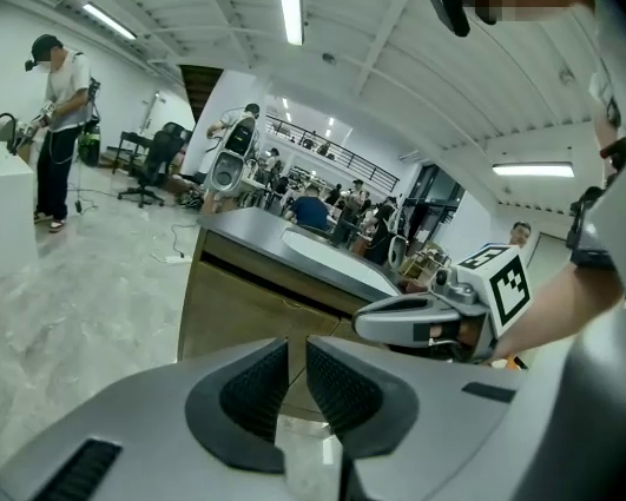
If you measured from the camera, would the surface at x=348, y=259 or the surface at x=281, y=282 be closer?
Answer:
surface at x=281, y=282
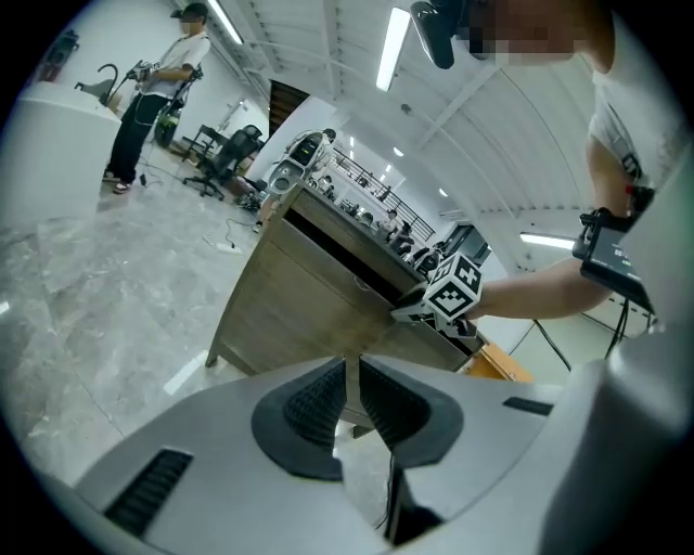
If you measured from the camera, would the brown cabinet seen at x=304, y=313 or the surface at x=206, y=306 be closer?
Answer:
brown cabinet seen at x=304, y=313
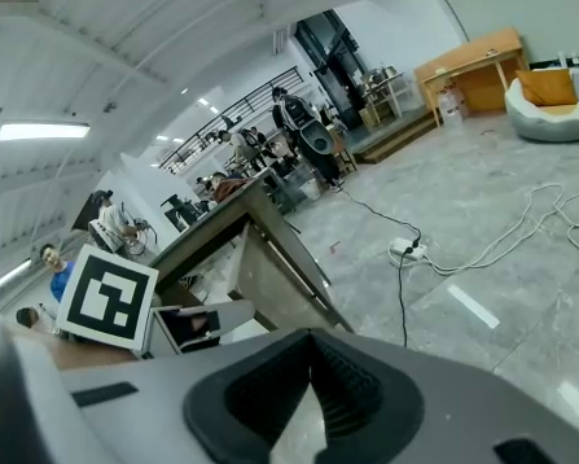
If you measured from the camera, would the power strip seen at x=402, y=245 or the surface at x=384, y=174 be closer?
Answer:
power strip seen at x=402, y=245
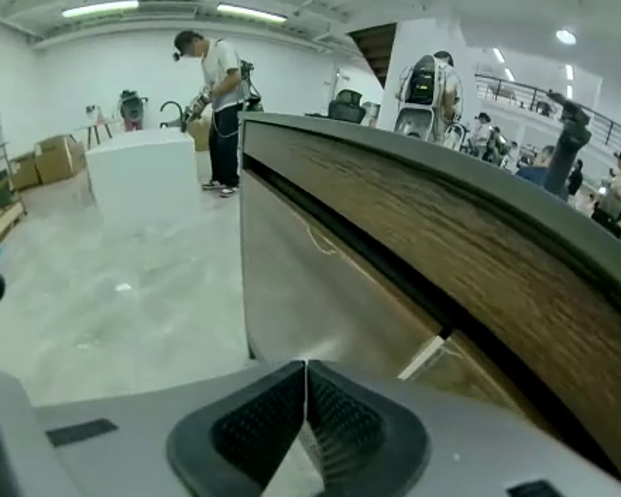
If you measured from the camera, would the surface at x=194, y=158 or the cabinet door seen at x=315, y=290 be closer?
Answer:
cabinet door seen at x=315, y=290
